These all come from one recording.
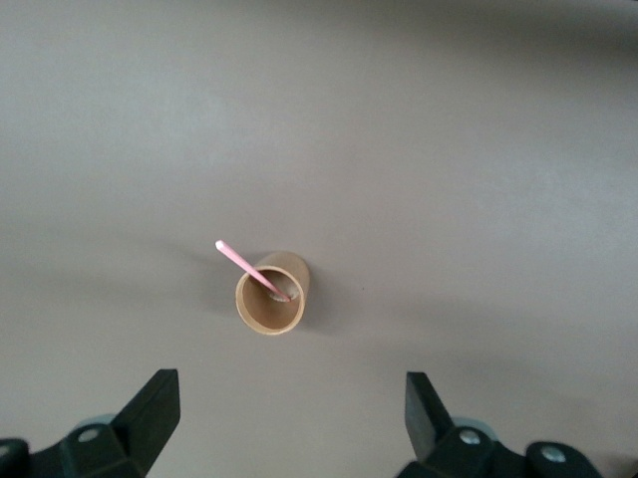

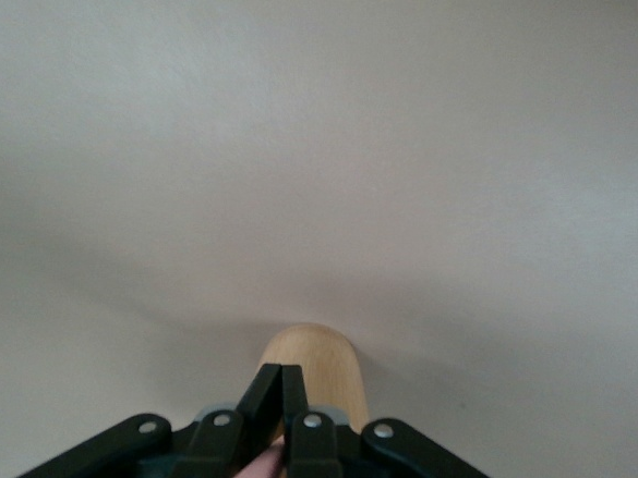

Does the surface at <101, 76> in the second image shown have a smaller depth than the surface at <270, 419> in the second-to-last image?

Yes.

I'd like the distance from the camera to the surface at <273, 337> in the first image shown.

23.2 inches.

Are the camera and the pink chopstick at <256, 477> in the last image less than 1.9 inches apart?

No.

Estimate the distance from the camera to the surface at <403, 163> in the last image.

12.5 inches.

